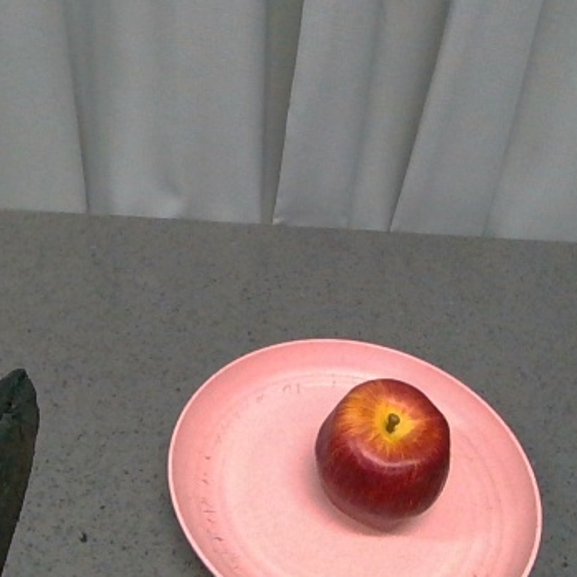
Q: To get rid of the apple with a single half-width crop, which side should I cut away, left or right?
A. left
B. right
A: B. right
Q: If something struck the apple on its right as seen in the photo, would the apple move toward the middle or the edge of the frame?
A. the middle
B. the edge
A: A. the middle
